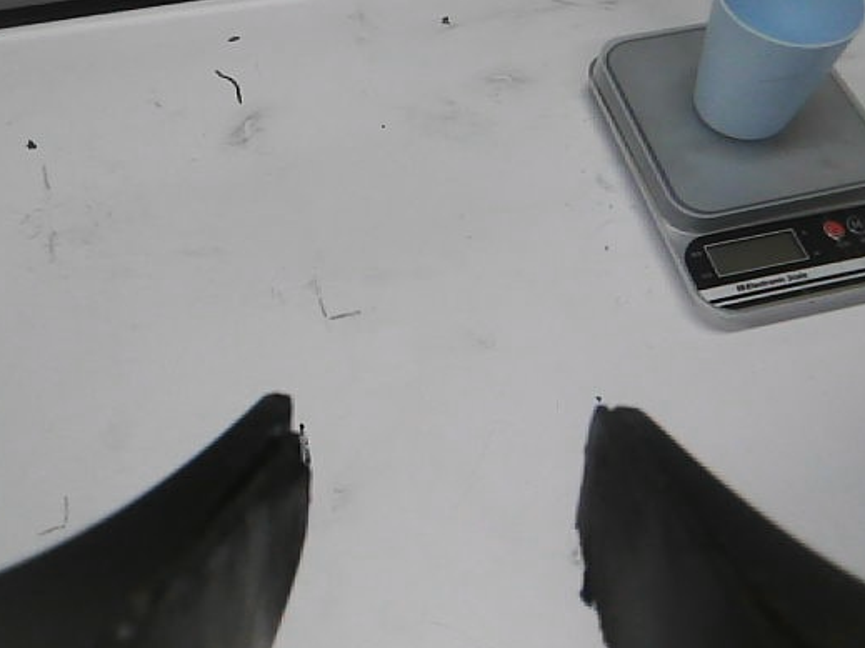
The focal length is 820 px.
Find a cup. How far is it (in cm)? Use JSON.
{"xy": [789, 10], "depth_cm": 45.2}
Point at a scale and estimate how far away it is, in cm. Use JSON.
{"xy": [789, 224], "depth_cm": 46.4}
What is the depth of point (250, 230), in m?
0.47
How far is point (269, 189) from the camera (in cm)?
49.2
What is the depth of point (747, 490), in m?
0.40
